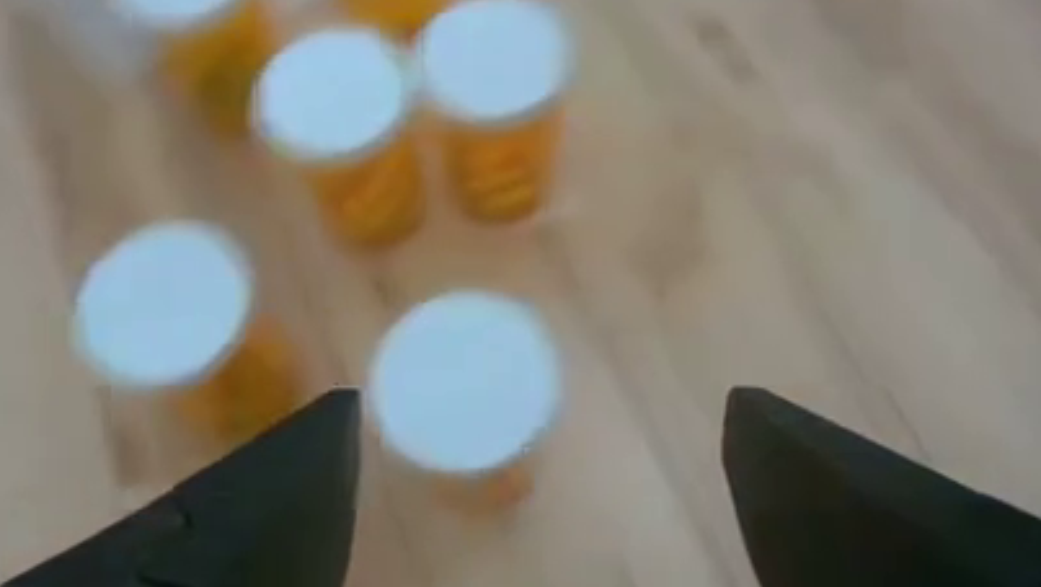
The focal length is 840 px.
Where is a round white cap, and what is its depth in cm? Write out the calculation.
Location: (334, 89)
Endpoints: (257, 94), (409, 94)
Span in pixels = 409 − 257 = 152 px
Actual span ≈ 4.4 cm
Depth = focal length × actual span ÷ span in pixels = 840 × 4.4 ÷ 152 = 24.3 cm
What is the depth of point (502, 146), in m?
0.25
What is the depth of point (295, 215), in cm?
29.9
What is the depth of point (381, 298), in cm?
28.3
